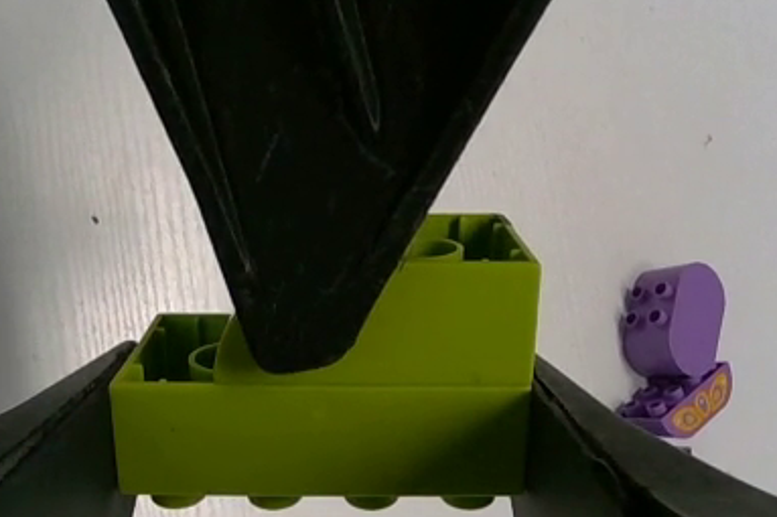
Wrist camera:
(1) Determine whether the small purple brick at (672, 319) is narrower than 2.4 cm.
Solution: No.
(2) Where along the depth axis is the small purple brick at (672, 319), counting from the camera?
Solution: 41.4 cm.
